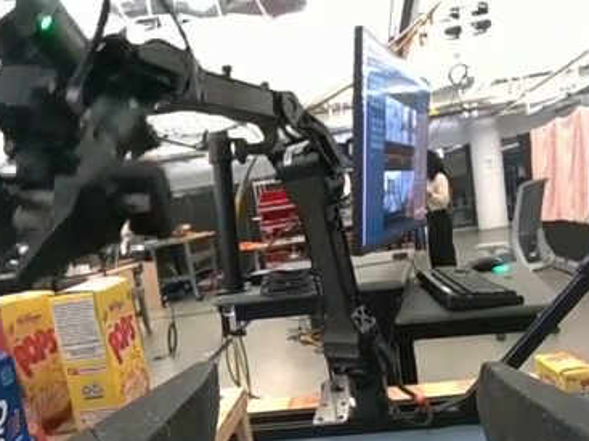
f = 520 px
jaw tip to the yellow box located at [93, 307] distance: 13 in
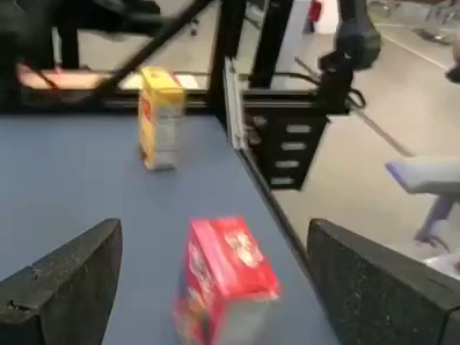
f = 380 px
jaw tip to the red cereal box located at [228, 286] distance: 6 in
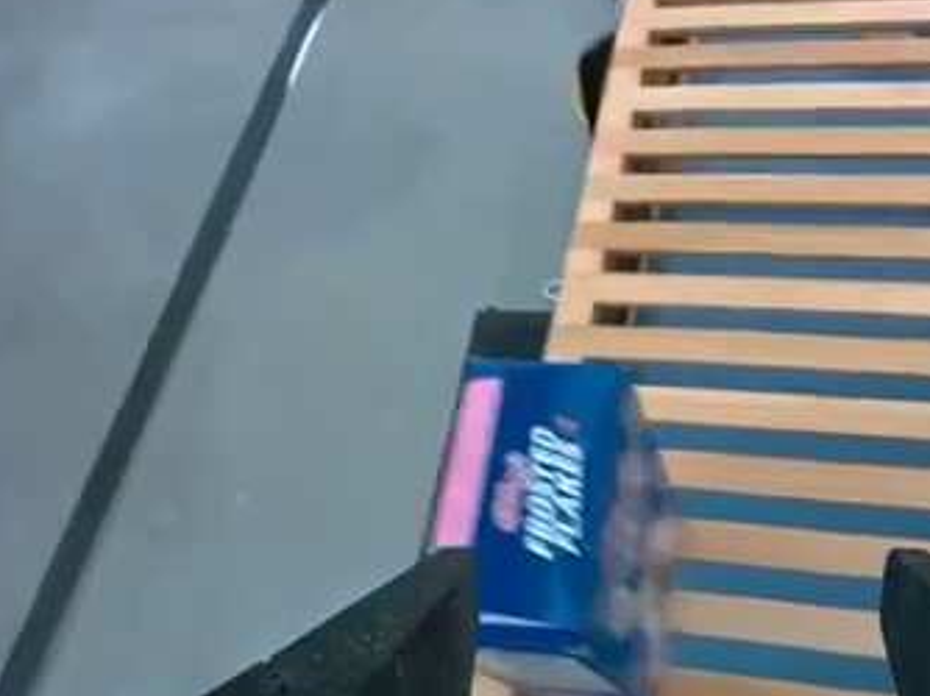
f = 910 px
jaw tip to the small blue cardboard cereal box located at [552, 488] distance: 4 in
